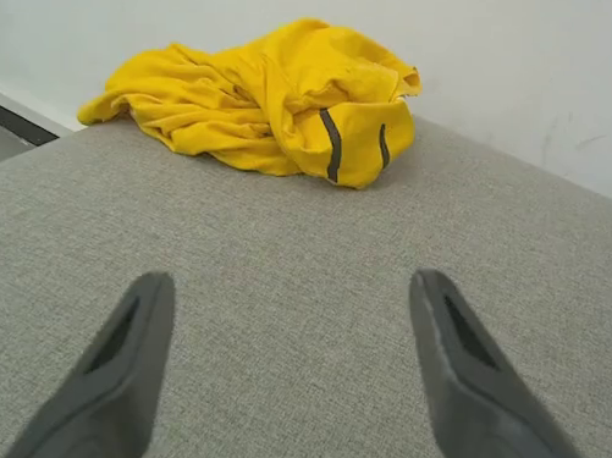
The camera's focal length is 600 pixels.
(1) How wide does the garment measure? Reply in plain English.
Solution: The garment has a width of 87 mm.
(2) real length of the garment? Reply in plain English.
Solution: The length of the garment is about 211 mm.
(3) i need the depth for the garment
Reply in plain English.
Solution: The z-distance from the camera to the garment is 362 mm.
